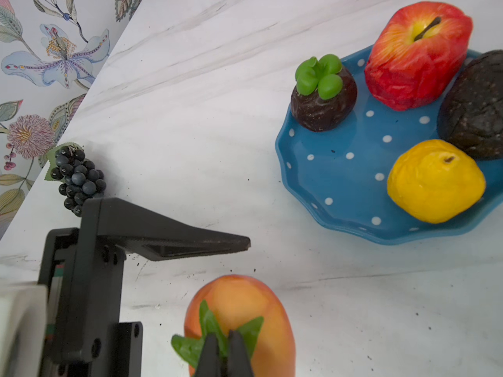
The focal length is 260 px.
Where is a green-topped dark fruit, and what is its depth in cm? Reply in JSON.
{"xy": [325, 91], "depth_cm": 23.4}
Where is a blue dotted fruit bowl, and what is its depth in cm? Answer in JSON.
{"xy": [336, 164], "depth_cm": 26.4}
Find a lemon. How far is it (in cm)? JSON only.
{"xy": [437, 179], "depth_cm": 17.7}
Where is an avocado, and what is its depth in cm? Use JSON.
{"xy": [493, 106], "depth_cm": 17.5}
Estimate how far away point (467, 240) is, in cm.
20.6
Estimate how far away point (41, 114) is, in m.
0.563
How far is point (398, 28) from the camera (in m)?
0.208
